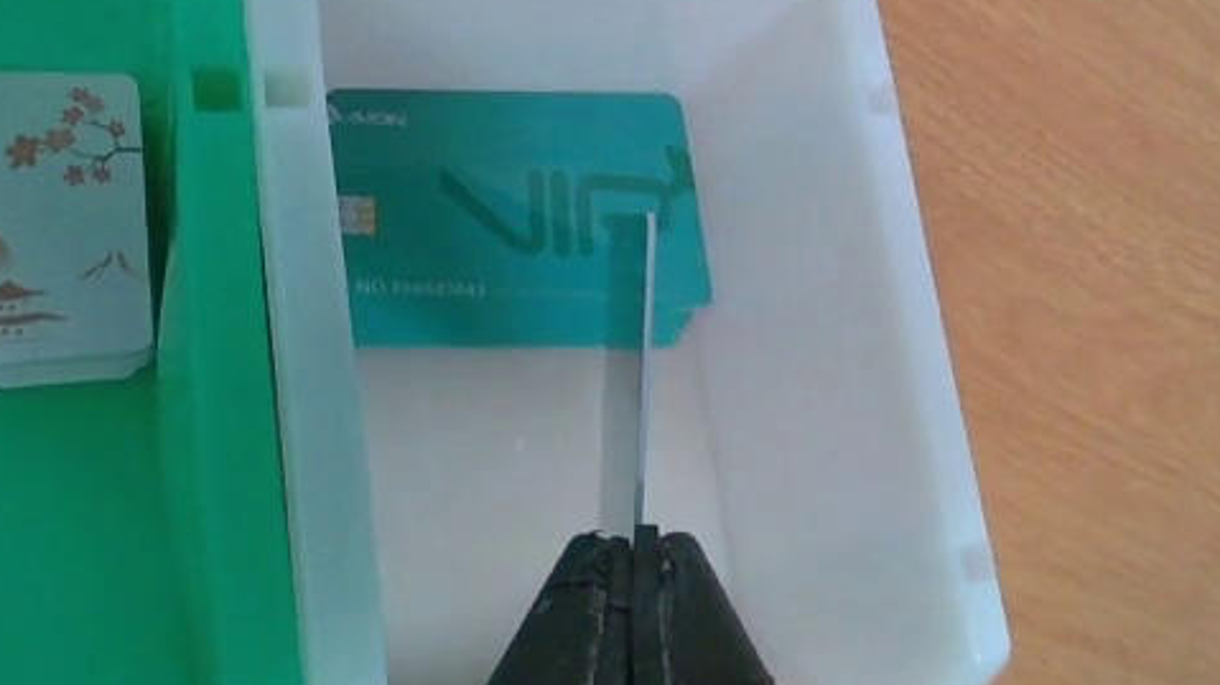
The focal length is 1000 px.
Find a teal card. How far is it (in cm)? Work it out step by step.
Position in the image: (495, 210)
Opposite edges: (519, 92), (519, 345)
Size in pixels = 345 − 92 = 253 px
Actual size ≈ 5.8 cm
Distance = focal length × actual size ÷ size in pixels = 1000 × 5.8 ÷ 253 = 22.9 cm
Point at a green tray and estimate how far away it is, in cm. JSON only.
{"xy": [59, 660], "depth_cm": 18.2}
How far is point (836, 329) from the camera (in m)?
0.204
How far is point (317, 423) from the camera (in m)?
0.137
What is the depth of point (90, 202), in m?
0.183
